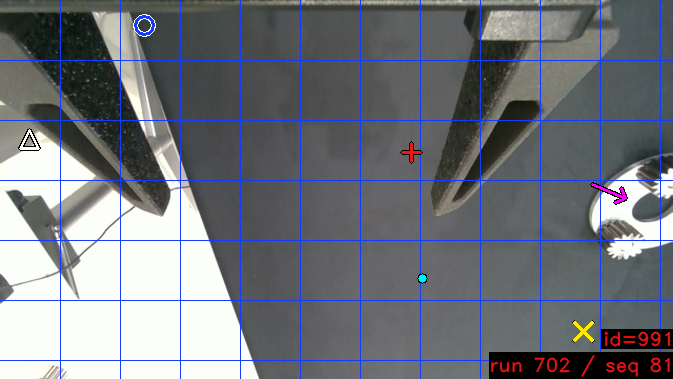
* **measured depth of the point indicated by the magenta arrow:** 16 inches.
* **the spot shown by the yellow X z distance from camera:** 22 inches.
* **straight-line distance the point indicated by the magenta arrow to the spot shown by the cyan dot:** 11 inches.
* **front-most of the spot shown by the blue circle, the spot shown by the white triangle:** The spot shown by the blue circle.
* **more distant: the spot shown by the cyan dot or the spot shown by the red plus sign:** The spot shown by the cyan dot.
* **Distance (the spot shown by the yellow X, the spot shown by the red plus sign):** 18 inches.
